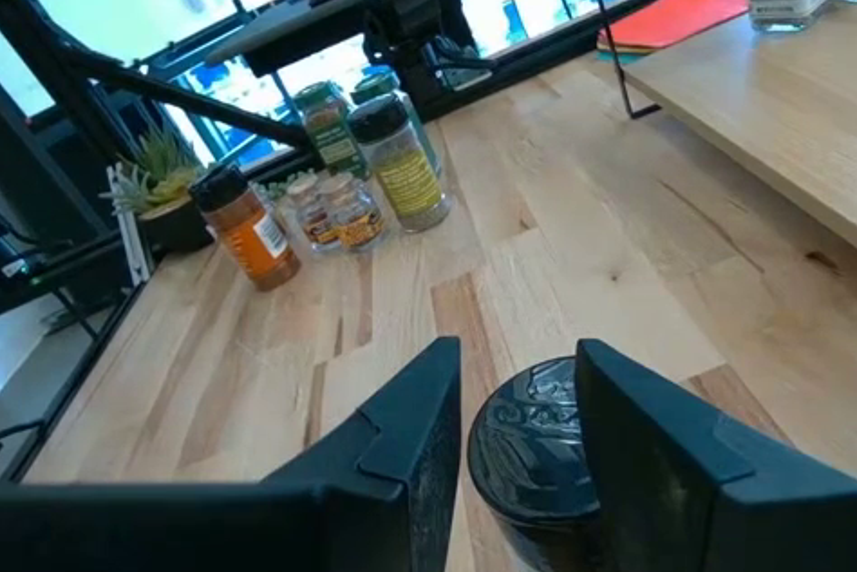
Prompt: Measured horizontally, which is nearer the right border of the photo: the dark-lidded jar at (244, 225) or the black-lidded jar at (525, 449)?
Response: The black-lidded jar

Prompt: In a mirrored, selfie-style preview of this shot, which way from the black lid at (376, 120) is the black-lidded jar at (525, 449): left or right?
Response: Left

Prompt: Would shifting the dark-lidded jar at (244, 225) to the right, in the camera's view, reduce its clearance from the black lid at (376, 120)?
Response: Yes

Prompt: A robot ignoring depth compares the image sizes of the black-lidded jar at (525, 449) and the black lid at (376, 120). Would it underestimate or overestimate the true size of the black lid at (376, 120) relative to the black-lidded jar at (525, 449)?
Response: Underestimate

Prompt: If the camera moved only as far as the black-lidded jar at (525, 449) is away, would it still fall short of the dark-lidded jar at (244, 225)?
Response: Yes

